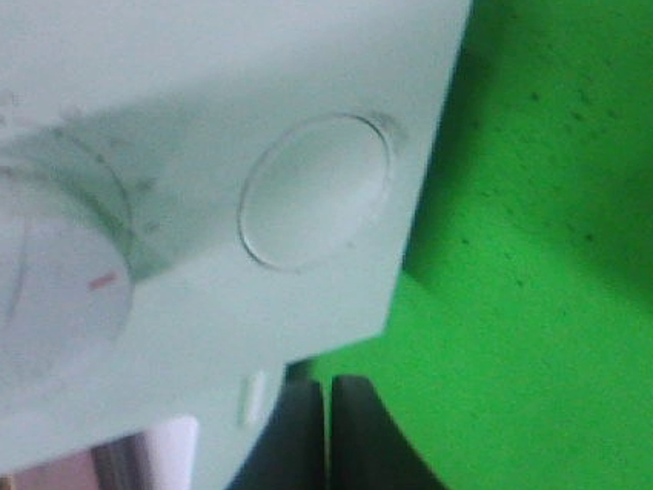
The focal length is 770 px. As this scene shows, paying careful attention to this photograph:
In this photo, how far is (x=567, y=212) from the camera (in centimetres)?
15.4

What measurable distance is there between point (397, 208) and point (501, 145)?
0.093 ft

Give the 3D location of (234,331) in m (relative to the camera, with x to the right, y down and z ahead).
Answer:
(-0.019, 0.017, 0.155)

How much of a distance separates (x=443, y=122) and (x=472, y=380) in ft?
0.202

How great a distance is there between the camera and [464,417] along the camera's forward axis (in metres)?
0.188

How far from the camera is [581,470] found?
0.161 m

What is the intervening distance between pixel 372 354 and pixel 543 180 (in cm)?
7.8

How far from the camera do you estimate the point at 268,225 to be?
142 mm

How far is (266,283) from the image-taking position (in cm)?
15.1

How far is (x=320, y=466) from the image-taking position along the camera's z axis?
0.099 meters

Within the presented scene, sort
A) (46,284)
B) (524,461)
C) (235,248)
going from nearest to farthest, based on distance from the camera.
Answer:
1. (46,284)
2. (235,248)
3. (524,461)

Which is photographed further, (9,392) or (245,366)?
(245,366)

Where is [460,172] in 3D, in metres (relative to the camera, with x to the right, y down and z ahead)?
(0.031, -0.017, 0.177)

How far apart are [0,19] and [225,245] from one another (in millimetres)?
56

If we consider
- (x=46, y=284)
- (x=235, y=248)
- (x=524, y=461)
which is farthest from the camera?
(x=524, y=461)

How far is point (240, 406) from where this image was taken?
17.9 cm

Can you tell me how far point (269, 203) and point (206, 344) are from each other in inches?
1.34

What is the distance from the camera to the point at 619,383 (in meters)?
0.151

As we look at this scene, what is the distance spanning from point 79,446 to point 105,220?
0.055 metres

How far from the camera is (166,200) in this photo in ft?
0.414

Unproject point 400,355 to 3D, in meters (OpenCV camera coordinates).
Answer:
(0.020, 0.029, 0.205)

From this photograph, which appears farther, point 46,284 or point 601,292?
point 601,292
